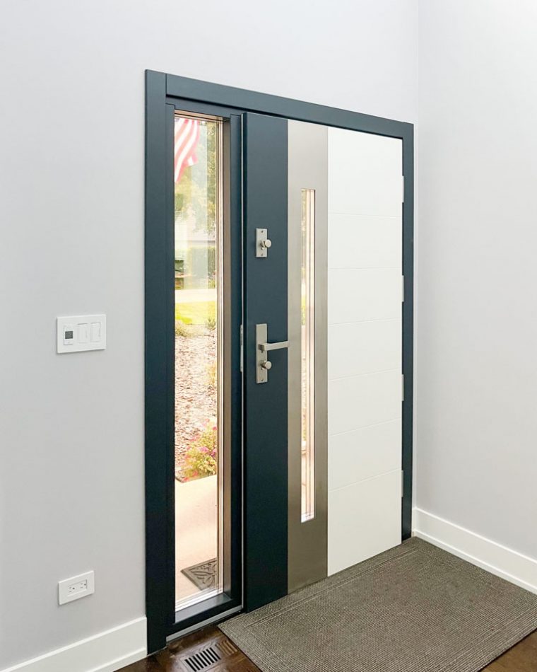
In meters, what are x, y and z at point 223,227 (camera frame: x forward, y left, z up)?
(2.23, 0.17, 0.40)

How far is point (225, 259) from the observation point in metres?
2.25

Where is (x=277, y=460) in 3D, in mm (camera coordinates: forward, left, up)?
(2365, -35, -488)

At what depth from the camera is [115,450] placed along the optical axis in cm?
200

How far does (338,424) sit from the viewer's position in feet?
8.41

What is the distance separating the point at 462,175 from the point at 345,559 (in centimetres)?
176

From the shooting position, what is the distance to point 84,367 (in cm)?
191

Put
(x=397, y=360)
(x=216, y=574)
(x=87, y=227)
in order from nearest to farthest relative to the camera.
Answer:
(x=87, y=227), (x=216, y=574), (x=397, y=360)

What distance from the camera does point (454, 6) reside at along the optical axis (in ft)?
8.61

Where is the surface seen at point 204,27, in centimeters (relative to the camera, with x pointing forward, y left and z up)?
(208, 22, 106)

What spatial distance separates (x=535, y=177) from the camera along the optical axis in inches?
93.3

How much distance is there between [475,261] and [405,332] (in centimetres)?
45

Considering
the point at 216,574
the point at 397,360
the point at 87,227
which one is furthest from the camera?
the point at 397,360

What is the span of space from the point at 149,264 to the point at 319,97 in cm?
103

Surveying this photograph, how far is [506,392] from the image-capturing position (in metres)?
2.54

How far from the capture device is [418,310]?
289 centimetres

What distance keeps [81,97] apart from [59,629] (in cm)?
167

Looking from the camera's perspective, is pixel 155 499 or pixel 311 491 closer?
pixel 155 499

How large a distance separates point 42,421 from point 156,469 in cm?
44

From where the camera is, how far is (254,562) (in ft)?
7.64

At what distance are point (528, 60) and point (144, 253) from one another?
5.53 ft

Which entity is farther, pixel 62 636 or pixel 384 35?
pixel 384 35

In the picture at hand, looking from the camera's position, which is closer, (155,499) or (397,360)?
(155,499)
